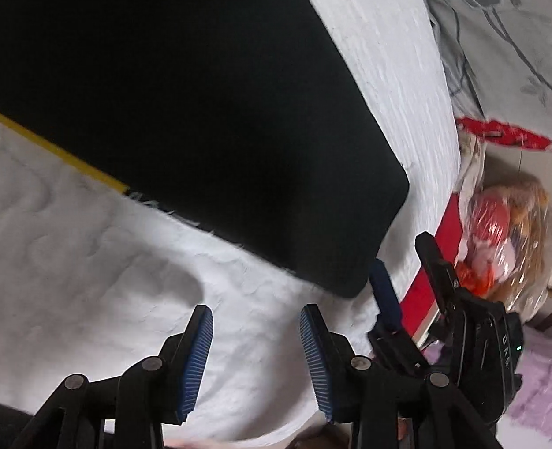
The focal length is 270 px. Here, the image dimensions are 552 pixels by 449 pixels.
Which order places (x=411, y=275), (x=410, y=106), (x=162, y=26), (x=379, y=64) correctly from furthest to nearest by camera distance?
1. (x=411, y=275)
2. (x=410, y=106)
3. (x=379, y=64)
4. (x=162, y=26)

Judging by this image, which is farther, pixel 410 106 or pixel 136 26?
pixel 410 106

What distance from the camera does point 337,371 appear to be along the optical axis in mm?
76

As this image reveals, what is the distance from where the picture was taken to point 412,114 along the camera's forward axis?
235 mm

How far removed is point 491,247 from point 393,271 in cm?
58.4

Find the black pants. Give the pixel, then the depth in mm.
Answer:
[163, 97], 96 mm

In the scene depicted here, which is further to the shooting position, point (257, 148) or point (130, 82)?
point (257, 148)

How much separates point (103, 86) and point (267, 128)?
0.267ft

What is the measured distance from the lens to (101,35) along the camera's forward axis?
0.07 m

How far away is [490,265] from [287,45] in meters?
0.84

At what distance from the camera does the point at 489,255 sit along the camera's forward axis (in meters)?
0.62

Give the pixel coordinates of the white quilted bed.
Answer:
(26, 225)

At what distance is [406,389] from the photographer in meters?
0.07

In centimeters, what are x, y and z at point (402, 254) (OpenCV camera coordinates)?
(15.4, 3.4, 30.2)

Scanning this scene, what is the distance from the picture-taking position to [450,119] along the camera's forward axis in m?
0.32

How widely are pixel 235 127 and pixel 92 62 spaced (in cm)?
7.2

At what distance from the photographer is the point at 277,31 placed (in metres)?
0.12

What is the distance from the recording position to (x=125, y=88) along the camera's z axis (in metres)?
0.09

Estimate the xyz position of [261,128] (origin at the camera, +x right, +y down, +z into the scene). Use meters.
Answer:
(-0.007, -0.048, 0.130)
